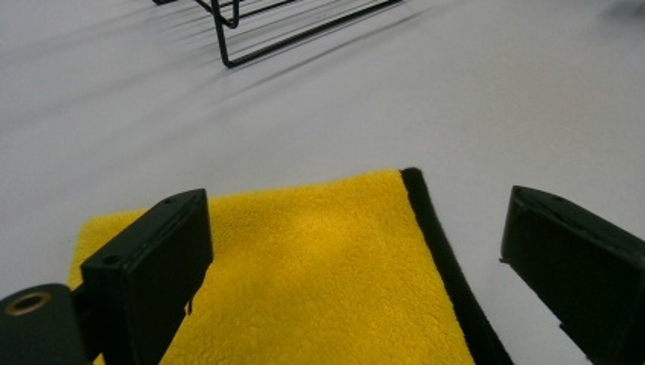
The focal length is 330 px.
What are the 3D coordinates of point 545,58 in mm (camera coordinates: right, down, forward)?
(189, -106, 279)

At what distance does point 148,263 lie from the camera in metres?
0.067

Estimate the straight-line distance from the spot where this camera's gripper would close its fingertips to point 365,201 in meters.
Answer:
0.058

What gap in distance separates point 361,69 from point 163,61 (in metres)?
0.140

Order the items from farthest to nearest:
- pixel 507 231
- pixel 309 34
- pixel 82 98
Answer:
pixel 309 34 → pixel 82 98 → pixel 507 231

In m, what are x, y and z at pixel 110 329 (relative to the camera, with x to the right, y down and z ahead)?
(-0.041, 0.028, 0.063)

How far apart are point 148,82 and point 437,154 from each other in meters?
0.189

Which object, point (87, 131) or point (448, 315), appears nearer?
point (448, 315)

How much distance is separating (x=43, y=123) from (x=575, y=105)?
35.1 cm

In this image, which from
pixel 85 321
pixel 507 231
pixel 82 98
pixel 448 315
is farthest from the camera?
pixel 82 98

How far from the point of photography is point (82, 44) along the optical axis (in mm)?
230

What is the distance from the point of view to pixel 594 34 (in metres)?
0.314

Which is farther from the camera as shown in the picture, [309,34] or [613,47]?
[613,47]

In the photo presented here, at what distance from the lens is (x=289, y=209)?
166mm

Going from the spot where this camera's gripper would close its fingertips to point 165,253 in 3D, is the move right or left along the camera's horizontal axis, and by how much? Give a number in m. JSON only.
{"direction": "left", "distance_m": 0.045}

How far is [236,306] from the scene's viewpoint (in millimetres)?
136

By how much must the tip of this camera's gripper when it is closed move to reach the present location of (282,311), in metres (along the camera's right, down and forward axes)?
(-0.027, 0.046, 0.023)

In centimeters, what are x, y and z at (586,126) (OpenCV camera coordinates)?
(18.4, -3.9, 22.8)

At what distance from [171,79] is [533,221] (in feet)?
0.718

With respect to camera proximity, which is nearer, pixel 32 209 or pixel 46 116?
pixel 32 209

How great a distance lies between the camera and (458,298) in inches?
5.74

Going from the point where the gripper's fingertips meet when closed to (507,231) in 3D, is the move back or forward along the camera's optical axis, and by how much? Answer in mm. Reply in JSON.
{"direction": "back", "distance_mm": 23}

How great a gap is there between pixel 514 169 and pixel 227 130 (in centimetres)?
17.4

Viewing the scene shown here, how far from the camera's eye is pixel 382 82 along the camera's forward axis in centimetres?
23.7

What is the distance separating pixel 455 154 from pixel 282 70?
13.1cm

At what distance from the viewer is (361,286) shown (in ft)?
0.478

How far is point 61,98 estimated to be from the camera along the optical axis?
198 millimetres
